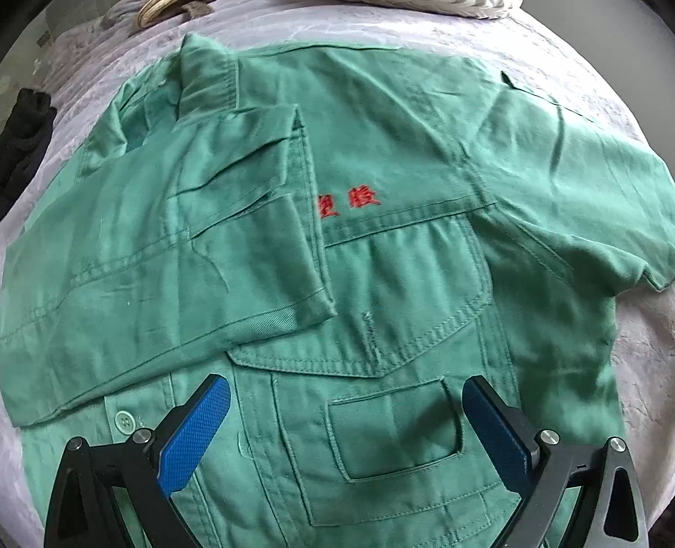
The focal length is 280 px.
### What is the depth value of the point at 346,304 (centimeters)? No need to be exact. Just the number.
12

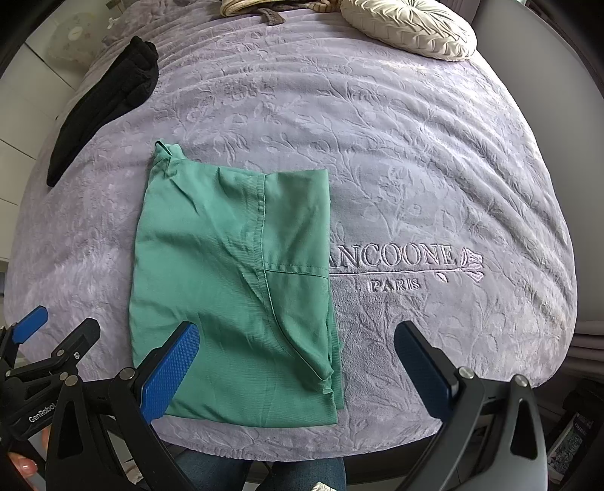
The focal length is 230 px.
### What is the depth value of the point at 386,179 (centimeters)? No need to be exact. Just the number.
28

